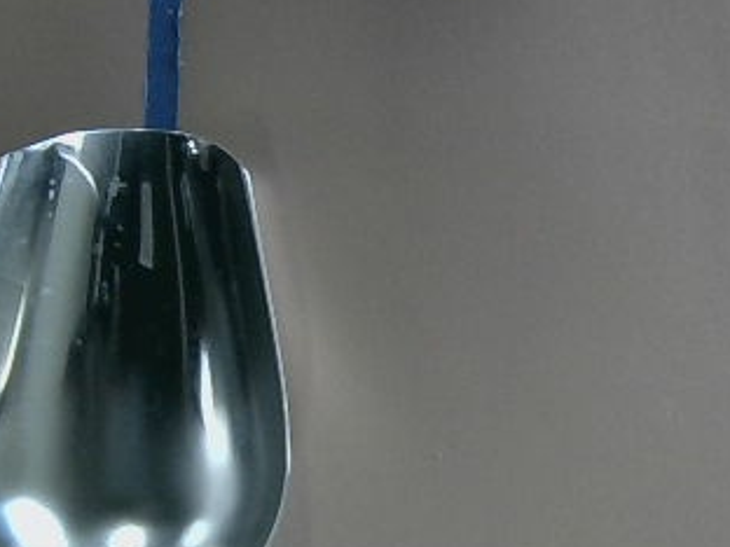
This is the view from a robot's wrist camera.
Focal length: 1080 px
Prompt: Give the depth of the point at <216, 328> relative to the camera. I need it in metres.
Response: 0.321 metres.

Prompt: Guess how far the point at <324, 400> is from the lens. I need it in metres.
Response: 0.344 metres.

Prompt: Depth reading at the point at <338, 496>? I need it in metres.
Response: 0.343 metres.

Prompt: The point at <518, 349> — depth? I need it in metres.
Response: 0.338 metres.

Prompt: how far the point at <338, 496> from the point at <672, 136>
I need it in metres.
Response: 0.155 metres.

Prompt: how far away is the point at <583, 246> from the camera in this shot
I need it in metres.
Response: 0.336 metres.

